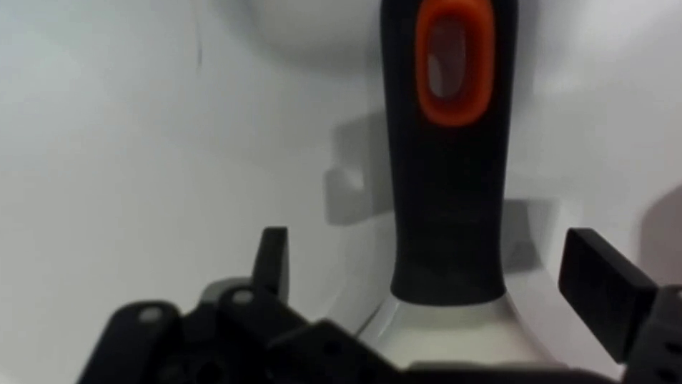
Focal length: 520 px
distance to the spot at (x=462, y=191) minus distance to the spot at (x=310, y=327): 72 millimetres
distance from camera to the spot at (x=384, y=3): 158 millimetres
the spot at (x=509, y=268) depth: 207 millimetres
